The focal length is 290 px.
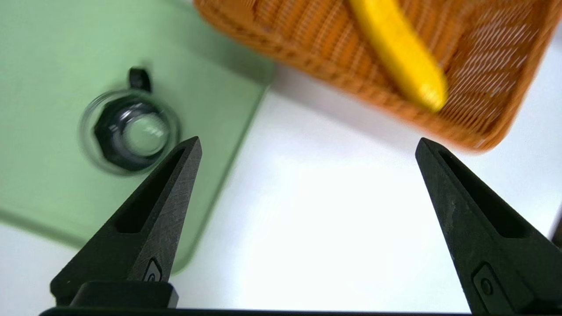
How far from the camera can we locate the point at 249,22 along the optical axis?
9.26 inches

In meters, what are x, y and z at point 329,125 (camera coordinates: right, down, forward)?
(0.052, -0.038, 0.320)

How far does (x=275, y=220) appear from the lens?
31.6 centimetres

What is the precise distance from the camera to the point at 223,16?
0.757ft

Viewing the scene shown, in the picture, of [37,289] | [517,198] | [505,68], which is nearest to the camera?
[505,68]

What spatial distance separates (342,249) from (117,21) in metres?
0.34

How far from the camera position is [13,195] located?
27.8 centimetres

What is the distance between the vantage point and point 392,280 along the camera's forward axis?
0.34m

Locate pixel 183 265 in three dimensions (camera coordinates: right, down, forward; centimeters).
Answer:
(-10.7, 11.4, 30.4)

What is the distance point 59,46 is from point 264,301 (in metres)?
0.34

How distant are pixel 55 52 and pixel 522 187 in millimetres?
551

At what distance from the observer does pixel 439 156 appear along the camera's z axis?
0.343 feet

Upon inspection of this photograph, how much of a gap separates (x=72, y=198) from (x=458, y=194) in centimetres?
33.4

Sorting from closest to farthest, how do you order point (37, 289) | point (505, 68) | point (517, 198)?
1. point (505, 68)
2. point (37, 289)
3. point (517, 198)

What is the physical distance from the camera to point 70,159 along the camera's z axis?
28.4cm

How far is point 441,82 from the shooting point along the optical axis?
0.29 meters

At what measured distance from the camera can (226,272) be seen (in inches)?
12.23

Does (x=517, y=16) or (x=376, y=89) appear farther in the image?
(x=517, y=16)

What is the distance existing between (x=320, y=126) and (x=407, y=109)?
0.324 feet

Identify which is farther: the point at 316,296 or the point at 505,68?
the point at 316,296

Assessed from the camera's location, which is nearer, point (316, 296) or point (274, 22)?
point (274, 22)

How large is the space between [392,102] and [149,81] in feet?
0.74

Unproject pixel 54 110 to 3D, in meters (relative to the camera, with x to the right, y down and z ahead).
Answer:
(-0.227, -0.049, 0.280)
